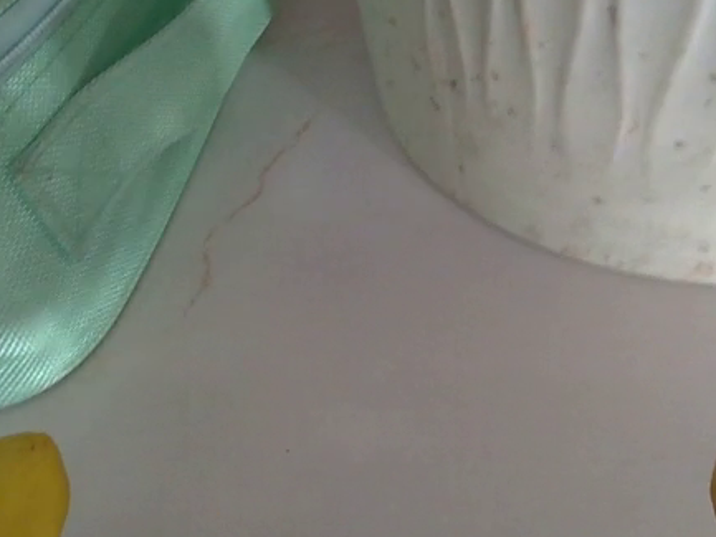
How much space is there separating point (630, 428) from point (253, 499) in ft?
0.292

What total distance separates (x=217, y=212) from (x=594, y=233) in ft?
0.398

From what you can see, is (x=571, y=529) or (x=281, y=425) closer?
(x=571, y=529)

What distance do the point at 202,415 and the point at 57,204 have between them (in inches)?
2.57

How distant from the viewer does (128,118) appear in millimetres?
180

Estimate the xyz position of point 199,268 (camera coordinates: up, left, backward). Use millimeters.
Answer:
(0, 50, -205)

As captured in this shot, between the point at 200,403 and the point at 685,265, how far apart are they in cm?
13.2

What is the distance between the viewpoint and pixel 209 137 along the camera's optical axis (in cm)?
24.7

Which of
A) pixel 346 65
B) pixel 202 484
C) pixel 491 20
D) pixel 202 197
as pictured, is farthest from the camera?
pixel 346 65

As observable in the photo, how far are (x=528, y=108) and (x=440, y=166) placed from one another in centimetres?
5.1

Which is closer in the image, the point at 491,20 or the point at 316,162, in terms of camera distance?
the point at 491,20

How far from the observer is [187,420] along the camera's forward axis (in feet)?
0.563

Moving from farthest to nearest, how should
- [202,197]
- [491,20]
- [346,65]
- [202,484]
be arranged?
[346,65] > [202,197] > [202,484] > [491,20]

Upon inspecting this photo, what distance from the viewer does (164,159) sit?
202 mm

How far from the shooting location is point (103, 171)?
0.176 meters

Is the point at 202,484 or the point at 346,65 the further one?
the point at 346,65

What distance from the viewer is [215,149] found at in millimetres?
242

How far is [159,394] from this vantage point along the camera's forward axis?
0.584ft

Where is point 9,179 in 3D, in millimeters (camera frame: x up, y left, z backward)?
(20, 80, -149)

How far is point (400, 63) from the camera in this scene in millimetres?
182

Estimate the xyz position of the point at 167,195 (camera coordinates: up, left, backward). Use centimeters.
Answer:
(2.4, 6.1, -21.0)

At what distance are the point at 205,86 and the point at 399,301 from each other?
9.5 centimetres

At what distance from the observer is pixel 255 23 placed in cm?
23.7
